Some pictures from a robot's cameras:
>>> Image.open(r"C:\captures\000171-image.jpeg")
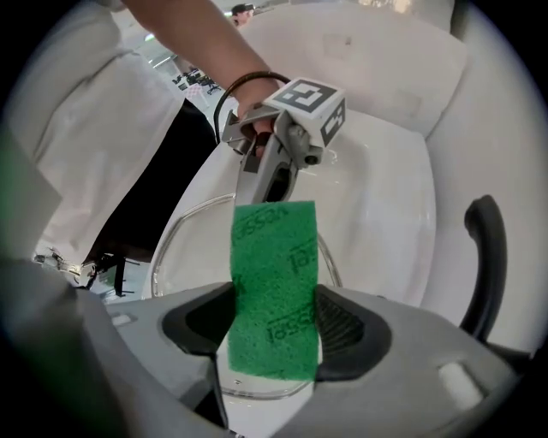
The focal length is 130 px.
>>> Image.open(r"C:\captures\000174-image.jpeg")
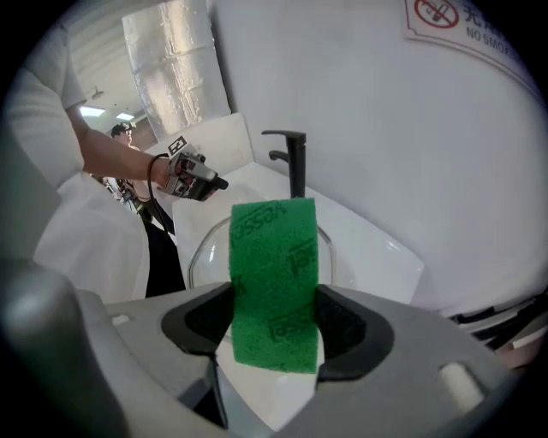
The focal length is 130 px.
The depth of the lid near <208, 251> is 29 cm.
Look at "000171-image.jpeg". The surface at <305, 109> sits 9 cm from the camera.
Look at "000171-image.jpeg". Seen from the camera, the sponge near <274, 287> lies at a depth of 8 cm.
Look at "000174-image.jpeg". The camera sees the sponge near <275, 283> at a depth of 10 cm.
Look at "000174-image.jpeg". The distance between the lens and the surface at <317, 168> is 34 cm.
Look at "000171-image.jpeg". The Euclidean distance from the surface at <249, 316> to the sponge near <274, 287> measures 3 cm.
